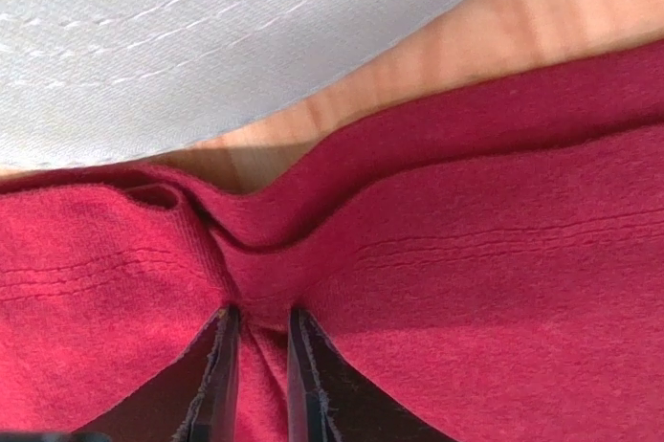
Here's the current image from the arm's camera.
How far the fingers are from the red cloth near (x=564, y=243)?
A: 44 mm
B: 69 mm
-> B
